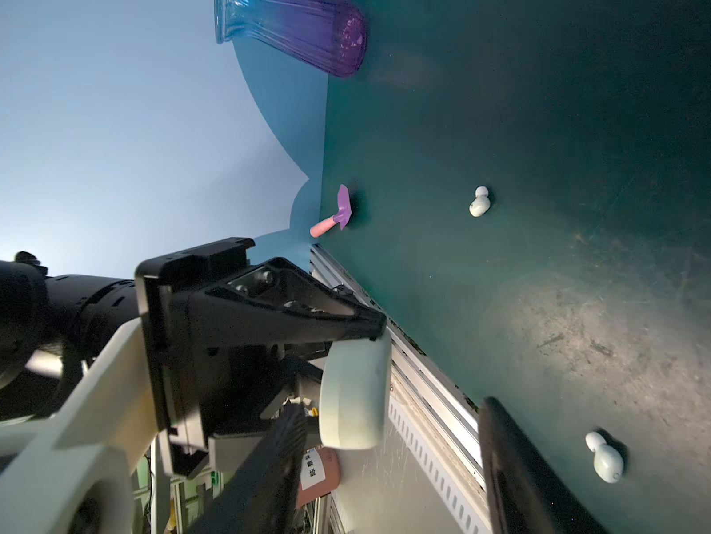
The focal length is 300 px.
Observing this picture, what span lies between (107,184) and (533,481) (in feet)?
2.536

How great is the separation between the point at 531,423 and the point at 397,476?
28.3 cm

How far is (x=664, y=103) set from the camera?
160 millimetres

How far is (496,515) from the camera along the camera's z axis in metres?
0.084

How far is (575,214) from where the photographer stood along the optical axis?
211mm

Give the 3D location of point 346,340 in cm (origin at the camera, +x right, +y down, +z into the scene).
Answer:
(-0.4, 3.3, 14.8)

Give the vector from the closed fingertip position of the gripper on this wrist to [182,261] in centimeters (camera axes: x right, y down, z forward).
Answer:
(-9.8, -4.9, 5.8)

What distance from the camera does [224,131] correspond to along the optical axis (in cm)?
64.0

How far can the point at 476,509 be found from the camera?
12.69 inches

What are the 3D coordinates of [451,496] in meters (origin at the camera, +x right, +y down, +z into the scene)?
(0.114, 0.250, 0.357)

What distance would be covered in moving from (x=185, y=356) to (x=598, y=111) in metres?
0.289

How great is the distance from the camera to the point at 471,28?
286 millimetres

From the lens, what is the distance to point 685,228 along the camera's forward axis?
15.8 cm

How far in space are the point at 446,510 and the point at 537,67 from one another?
45.0 centimetres

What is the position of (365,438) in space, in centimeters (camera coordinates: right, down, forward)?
(0.5, 6.7, 13.0)

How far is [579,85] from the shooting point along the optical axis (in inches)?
7.92

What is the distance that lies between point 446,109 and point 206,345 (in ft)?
1.048

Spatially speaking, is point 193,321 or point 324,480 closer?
point 193,321

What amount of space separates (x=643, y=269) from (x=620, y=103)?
10.4cm

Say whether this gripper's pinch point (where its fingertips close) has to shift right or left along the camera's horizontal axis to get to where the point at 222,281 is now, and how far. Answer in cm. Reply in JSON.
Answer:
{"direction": "left", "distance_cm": 8.1}

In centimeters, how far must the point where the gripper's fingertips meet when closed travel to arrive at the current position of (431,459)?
35.4

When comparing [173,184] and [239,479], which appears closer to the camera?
[239,479]

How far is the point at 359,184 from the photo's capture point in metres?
0.532

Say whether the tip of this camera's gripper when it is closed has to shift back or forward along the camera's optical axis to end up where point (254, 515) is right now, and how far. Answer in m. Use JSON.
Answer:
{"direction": "back", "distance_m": 0.020}

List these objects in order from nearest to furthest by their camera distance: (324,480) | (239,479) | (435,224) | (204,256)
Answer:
1. (239,479)
2. (204,256)
3. (435,224)
4. (324,480)

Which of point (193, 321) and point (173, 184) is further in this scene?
point (173, 184)

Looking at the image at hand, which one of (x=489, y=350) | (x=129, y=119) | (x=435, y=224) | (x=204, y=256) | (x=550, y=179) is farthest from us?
(x=129, y=119)
